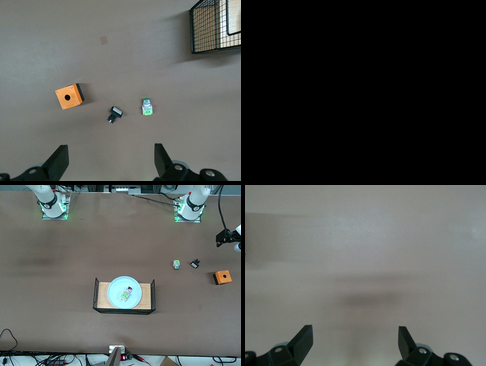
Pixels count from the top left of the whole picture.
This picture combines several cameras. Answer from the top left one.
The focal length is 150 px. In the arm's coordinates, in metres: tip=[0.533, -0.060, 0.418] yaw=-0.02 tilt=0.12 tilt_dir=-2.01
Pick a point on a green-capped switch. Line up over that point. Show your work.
Green-capped switch: at (146, 107)
Going straight down, the gripper lands at: (124, 86)
Error right in the picture ≈ 0.087 m
Error up in the picture ≈ -0.082 m
Picture right, in the arm's axes = (cos(yaw), sin(yaw)) = (cos(-0.02), sin(-0.02)) = (1.000, -0.020)
Picture up, in the arm's axes = (-sin(yaw), cos(yaw)) = (0.020, 1.000)
Move = error right × picture right + error up × picture up = 0.087 × (1.000, -0.020) + (-0.082) × (0.020, 1.000) = (0.085, -0.084) m
Goal = tip + move = (0.533, -0.060) + (0.085, -0.084) = (0.618, -0.144) m
Length of the move = √(0.085² + (-0.084)²) = 0.120 m
Already lined up (within 0.02 m)? 0.120 ≥ 0.02, so no
